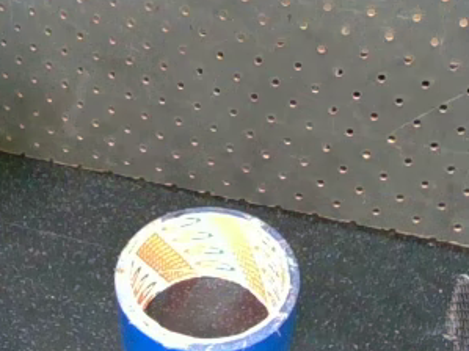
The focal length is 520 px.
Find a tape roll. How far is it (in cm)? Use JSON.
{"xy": [206, 271], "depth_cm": 29.0}
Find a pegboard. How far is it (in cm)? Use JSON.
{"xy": [405, 58], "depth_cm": 31.2}
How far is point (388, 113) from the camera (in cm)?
32.5
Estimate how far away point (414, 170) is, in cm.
33.2
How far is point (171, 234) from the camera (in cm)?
26.4
